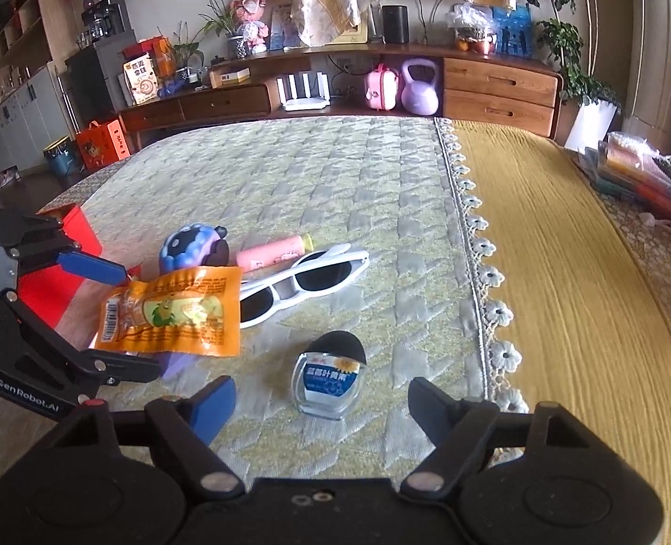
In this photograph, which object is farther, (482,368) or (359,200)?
(359,200)

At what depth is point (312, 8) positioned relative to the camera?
1.377m

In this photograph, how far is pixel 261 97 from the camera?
63.26 inches

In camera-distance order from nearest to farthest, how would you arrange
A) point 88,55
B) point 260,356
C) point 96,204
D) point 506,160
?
1. point 260,356
2. point 506,160
3. point 96,204
4. point 88,55

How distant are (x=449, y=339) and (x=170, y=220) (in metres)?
0.301

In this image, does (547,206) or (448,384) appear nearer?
(448,384)

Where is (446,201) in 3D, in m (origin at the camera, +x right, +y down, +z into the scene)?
(0.106, -0.069, 0.321)

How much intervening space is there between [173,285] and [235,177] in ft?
0.743

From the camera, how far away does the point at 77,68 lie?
162.3 cm

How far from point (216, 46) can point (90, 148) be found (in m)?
1.146

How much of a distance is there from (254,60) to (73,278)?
1682mm

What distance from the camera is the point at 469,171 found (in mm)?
366

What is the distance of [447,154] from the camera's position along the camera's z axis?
39.8 centimetres

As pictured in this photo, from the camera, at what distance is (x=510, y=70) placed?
1.147m

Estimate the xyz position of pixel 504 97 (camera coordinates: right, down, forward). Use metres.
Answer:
(0.722, -0.760, 1.236)

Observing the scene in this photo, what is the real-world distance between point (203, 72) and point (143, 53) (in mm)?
567

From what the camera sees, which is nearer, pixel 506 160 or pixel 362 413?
pixel 362 413

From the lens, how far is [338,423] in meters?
0.173

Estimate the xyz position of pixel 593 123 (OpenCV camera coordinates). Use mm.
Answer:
(1146, -687, 1134)

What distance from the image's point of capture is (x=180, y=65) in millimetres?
1849

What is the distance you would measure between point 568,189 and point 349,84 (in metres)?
1.676

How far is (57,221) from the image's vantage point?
19.8cm

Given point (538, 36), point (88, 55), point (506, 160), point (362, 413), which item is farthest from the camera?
point (88, 55)
